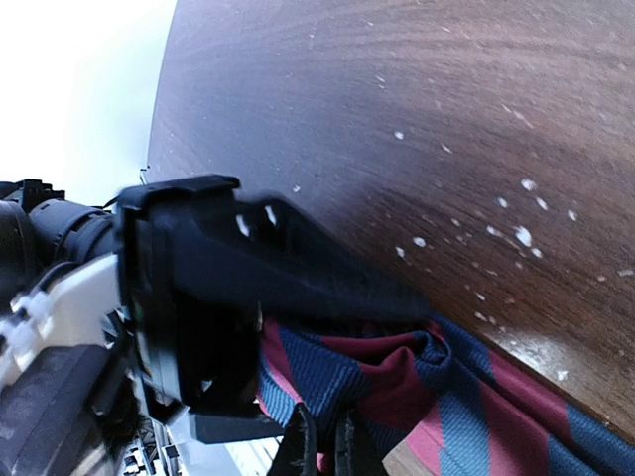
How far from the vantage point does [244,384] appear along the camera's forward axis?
0.124 meters

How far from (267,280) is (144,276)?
4.2 cm

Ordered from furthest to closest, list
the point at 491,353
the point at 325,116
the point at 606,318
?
the point at 325,116, the point at 491,353, the point at 606,318

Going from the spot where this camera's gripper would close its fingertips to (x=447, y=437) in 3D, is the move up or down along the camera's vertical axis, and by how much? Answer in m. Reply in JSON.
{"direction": "down", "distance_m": 0.019}

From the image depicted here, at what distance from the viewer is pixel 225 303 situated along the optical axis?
0.319 ft

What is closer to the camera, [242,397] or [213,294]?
[213,294]

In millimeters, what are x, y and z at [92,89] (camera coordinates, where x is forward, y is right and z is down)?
(499, -440, -281)

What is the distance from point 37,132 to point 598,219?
769mm

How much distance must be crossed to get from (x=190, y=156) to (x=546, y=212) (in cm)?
33.4

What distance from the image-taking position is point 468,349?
10.1cm

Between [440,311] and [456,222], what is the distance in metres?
0.033

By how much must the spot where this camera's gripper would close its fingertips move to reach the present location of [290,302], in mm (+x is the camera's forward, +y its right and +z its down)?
(4, -11, -35)

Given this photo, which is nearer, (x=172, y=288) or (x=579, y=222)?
(x=579, y=222)

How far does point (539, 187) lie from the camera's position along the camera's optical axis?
8.4cm

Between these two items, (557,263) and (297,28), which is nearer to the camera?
(557,263)

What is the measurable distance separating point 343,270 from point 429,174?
46mm

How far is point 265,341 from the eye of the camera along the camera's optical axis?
10.8 centimetres

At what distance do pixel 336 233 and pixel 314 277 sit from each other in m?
0.060

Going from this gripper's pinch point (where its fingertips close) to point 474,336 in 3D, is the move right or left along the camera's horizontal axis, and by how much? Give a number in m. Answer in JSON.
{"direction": "right", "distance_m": 0.050}

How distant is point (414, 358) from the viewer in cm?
10.0

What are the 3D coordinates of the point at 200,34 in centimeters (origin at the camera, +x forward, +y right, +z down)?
(32.4, -14.1, -23.4)

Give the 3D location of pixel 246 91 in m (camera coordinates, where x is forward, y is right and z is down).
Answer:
(0.227, -0.056, -0.106)

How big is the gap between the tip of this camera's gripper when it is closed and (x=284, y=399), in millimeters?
16

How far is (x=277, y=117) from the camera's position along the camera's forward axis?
0.639 feet

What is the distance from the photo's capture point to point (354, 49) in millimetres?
140

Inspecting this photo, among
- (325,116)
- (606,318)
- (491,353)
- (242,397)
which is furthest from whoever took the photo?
(325,116)

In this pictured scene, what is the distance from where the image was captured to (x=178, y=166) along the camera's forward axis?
1.251 ft
